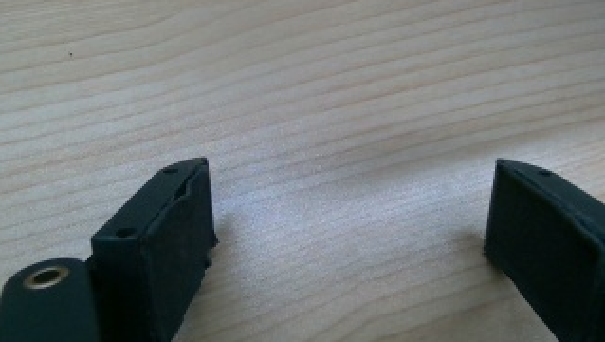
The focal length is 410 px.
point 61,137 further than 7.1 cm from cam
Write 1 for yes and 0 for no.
1
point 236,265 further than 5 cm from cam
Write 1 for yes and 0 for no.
1
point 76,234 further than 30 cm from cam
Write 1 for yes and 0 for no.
0
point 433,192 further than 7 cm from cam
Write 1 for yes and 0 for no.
1
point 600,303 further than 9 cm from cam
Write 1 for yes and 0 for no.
0
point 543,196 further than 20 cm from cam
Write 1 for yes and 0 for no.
0
